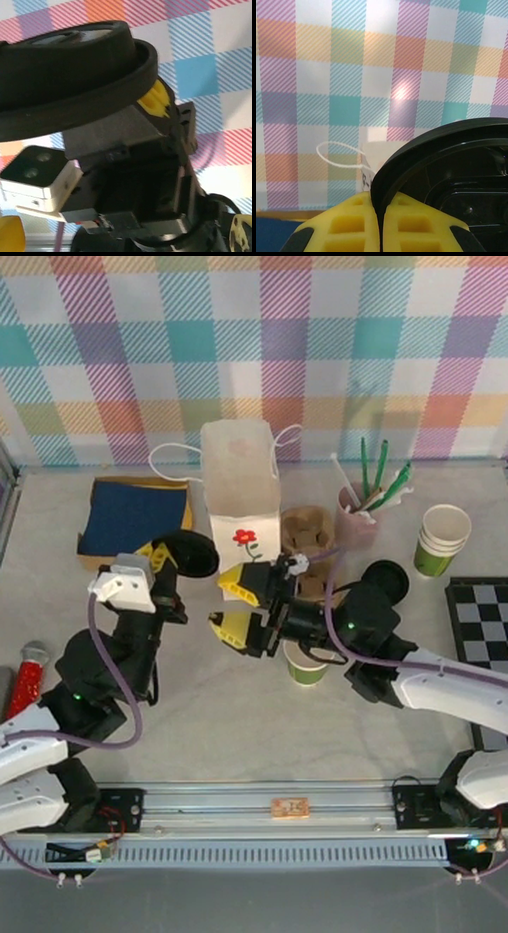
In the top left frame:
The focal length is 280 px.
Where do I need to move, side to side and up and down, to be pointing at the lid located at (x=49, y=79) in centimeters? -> left: 2.4 cm, up: 4.8 cm
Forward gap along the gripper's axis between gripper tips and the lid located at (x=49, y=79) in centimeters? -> 1.3 cm
